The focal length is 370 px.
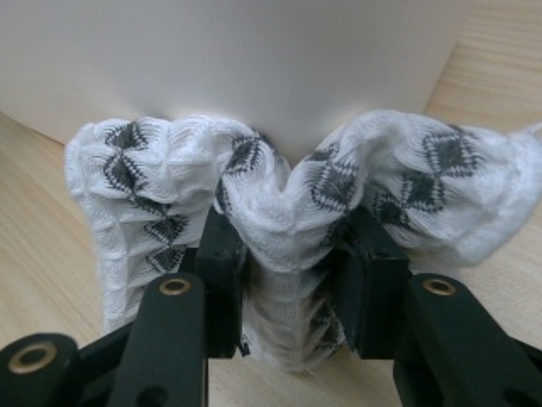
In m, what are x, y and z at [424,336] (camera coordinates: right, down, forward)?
(0.025, 0.022, 0.062)

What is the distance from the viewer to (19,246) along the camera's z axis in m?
0.174

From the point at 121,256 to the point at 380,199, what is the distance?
2.61 inches

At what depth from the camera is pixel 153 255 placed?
0.313ft

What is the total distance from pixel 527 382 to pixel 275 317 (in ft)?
0.167

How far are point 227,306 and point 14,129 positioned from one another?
0.763ft

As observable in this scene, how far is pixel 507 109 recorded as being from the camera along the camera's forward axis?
16.9 cm

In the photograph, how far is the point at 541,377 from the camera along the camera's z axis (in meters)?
0.051

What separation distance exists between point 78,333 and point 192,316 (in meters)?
0.109

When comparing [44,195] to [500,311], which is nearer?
[500,311]

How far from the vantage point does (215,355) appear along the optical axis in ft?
0.253

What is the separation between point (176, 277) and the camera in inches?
2.82

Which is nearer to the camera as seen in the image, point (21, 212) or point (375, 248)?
point (375, 248)

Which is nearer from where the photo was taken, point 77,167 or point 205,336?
point 205,336

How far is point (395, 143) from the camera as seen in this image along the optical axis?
0.085 m

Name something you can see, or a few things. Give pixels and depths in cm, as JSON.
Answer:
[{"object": "patterned sock", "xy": [292, 195], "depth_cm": 7.7}]

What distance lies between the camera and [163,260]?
3.79 inches

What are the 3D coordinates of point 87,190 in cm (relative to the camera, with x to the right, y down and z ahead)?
(-4.4, -0.3, 8.5)
